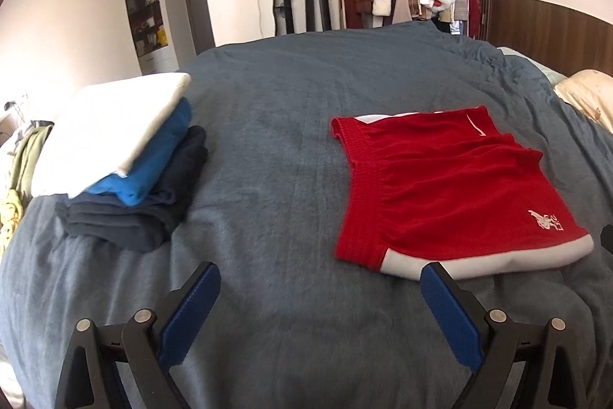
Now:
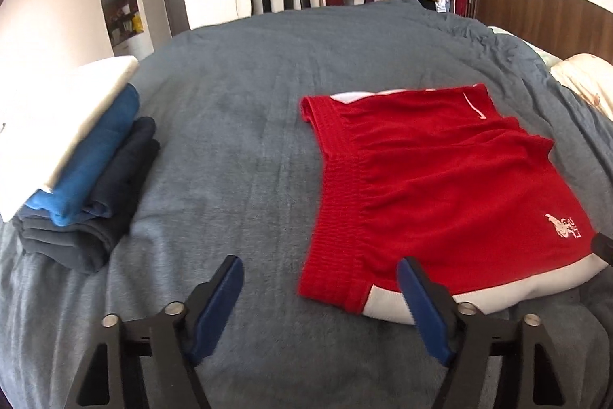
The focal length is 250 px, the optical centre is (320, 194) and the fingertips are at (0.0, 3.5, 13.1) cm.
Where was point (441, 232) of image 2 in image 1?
[438, 218]
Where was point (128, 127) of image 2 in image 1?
[183, 133]
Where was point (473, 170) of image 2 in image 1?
[467, 175]
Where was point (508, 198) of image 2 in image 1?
[494, 197]
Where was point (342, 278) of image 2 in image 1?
[365, 247]
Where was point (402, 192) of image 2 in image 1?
[410, 190]
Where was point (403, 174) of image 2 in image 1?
[412, 178]
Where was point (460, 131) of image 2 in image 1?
[460, 146]
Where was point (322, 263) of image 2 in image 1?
[351, 238]
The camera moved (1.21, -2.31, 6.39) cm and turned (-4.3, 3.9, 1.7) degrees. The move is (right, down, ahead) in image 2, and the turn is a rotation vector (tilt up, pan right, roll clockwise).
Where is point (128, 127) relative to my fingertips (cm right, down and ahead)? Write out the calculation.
Match in image 1: (183, 133)
Lens distortion: too large to triangulate
Depth ≈ 22.1 cm
Right of the camera ≈ -22.7 cm
Down from the camera ≈ -7.8 cm
From the fingertips = (right, down, depth) - fingertips = (-22.7, -7.8, 22.1) - (0.0, 3.5, 13.1) = (-22.7, -11.3, 9.0) cm
If I closed now, would that point be between the fingertips? no
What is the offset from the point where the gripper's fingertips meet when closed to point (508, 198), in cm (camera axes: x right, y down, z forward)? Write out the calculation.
Match in image 1: (494, 197)
Lens distortion: large, but it mostly cancels out here
With the camera's turn undone = (494, 197) rotated by (4.3, -3.9, -1.7) degrees = (470, 174)
Shift in x = 470 - 508 = -38 px
Pixels from centre = 470 - 320 = 150 px
Depth = (focal length * move right - pixels from centre * move ahead) / shift = (250 * 1.21 - 150 * 6.39) / (-38) = (302.5 - 958.5) / (-38) = -656 / (-38) = 17.3 cm
Right of the camera ≈ 16.3 cm
Down from the camera ≈ 0.4 cm
From the fingertips = (right, down, depth) - fingertips = (16.3, 0.4, 17.3) - (0.0, 3.5, 13.1) = (16.3, -3.1, 4.2) cm
If I closed now, would that point be between the fingertips? no
